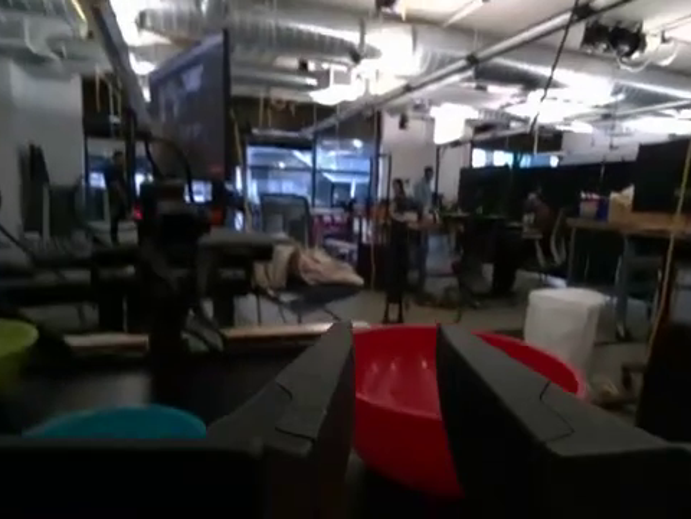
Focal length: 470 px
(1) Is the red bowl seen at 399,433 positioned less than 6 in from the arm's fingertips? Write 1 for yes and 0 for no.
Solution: 0
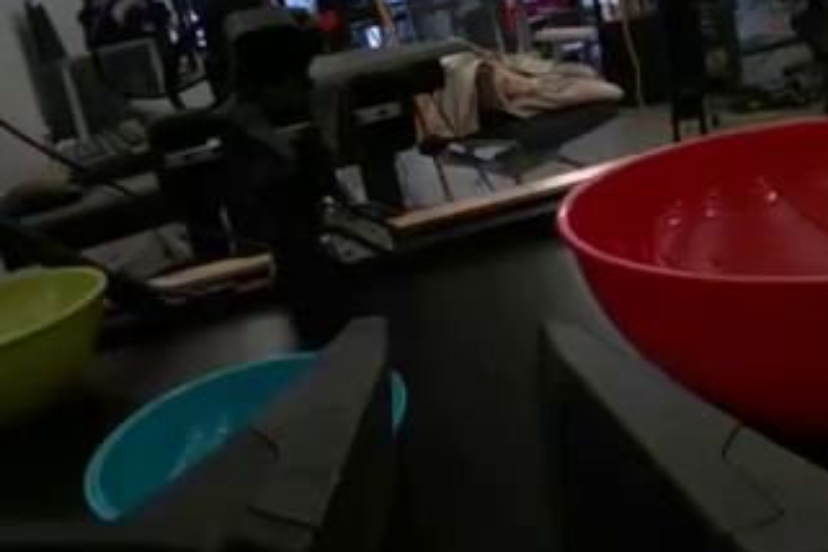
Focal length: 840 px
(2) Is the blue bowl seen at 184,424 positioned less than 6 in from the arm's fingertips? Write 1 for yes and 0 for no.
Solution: 0
